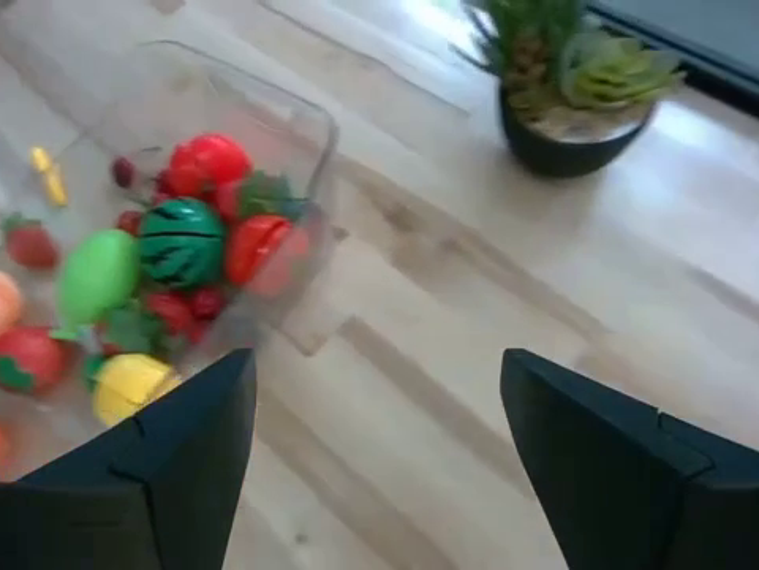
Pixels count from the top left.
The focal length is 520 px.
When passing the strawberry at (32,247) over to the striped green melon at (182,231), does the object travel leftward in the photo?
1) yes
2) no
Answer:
2) no
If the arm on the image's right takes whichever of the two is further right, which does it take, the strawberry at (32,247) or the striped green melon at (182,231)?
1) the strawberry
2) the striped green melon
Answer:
2) the striped green melon
